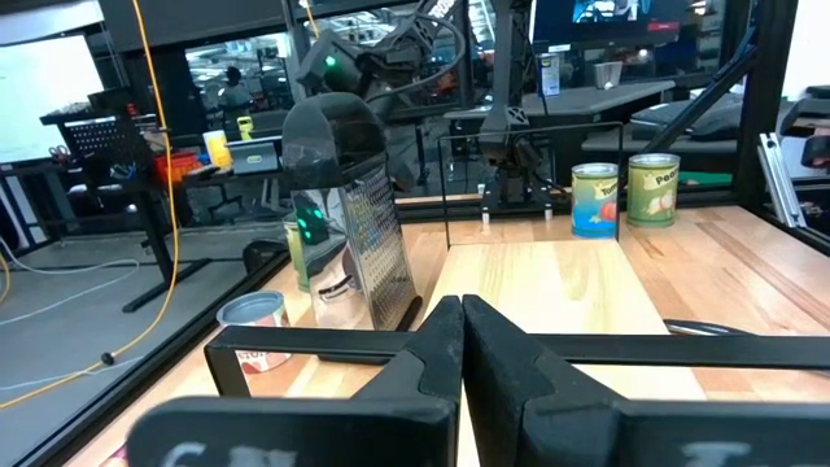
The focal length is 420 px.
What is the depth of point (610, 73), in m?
1.293
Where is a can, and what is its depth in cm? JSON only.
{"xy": [652, 167], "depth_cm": 60.1}
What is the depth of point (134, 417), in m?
0.366
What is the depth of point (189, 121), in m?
3.612
